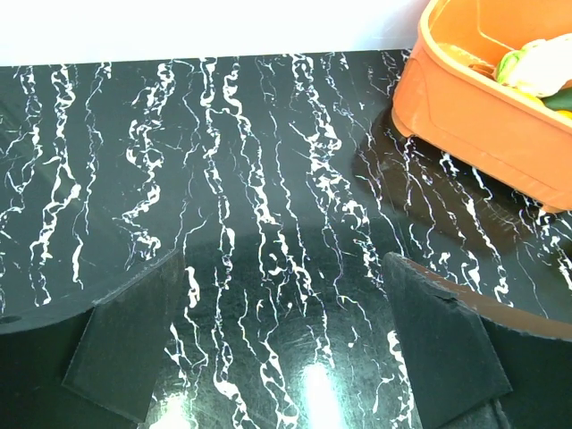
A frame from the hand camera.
**which one is more distant point (388, 240) or point (333, 357)
Answer in a sentence.**
Comparing point (388, 240) with point (333, 357), the object at greater depth is point (388, 240).

**What's the depth to point (321, 239) in cm? Round it. Answer in a sentence.**
In camera coordinates, point (321, 239) has a depth of 49 cm.

**Find the distance between point (116, 264) and the camera. Measure in cm. Round it. Answer in a sentence.**
In camera coordinates, point (116, 264) has a depth of 44 cm.

**Does point (178, 333) fall at a range of less than 20 cm from the camera? (yes/no)**
No

**How far does the camera sit from point (102, 158) in cm? Round it. Answer in a sentence.**
Along the camera's viewing axis, point (102, 158) is 50 cm out.

